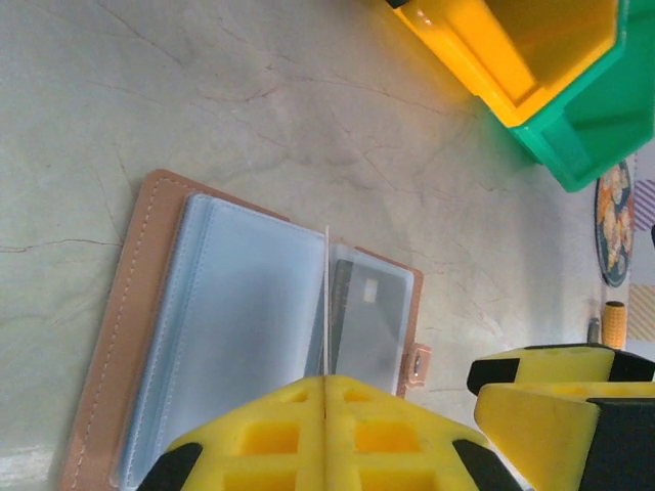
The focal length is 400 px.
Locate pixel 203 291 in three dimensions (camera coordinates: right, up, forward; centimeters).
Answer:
(-3.9, -1.5, 13.4)

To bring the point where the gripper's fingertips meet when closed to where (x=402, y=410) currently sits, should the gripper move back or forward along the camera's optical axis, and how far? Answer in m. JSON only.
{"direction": "back", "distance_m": 0.020}

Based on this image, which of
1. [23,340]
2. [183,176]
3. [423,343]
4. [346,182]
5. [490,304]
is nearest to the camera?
[23,340]

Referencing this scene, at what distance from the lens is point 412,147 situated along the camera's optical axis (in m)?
0.231

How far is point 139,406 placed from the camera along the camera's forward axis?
4.83 inches

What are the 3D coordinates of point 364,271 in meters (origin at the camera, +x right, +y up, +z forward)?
(0.020, -0.012, 0.190)

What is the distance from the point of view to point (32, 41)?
0.368ft

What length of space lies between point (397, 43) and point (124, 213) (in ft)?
0.569

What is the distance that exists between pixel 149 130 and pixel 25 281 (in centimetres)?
6.0

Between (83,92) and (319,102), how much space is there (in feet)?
0.319

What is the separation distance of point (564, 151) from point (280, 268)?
24.4 cm

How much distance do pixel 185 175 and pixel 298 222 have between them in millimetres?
53

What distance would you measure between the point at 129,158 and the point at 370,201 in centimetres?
11.7

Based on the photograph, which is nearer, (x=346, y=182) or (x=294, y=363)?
(x=294, y=363)

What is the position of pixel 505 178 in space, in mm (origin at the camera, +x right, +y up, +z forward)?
(142, 53, 310)

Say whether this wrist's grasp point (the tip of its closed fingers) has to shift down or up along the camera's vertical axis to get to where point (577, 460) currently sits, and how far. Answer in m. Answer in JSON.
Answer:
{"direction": "down", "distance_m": 0.027}

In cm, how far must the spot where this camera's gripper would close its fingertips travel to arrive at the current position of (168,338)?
6.0

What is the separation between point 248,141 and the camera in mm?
159

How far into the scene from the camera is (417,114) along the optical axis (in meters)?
0.233

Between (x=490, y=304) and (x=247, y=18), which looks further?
(x=490, y=304)

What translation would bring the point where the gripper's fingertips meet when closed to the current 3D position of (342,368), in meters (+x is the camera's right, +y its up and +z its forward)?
(0.008, -0.020, 0.088)

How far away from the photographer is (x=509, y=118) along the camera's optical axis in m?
0.247

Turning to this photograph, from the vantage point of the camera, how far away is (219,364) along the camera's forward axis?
0.451ft

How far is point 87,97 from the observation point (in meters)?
0.121

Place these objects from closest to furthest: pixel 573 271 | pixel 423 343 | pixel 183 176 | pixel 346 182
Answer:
1. pixel 183 176
2. pixel 346 182
3. pixel 423 343
4. pixel 573 271

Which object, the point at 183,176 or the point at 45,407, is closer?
the point at 45,407

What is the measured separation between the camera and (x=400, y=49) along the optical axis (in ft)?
0.733
